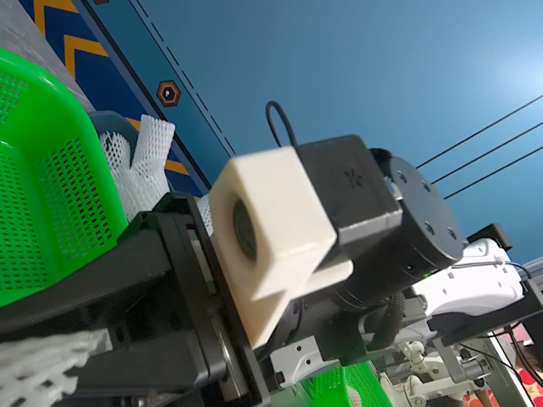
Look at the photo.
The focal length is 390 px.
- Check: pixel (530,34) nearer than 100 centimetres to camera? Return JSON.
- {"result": true}
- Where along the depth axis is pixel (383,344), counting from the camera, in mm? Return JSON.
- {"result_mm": 280}
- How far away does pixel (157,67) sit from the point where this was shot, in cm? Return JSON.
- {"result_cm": 71.3}
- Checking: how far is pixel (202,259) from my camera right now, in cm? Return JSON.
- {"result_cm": 17.5}
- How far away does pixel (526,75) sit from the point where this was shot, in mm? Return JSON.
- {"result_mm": 660}
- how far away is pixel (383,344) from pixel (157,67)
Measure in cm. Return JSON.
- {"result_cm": 61.1}
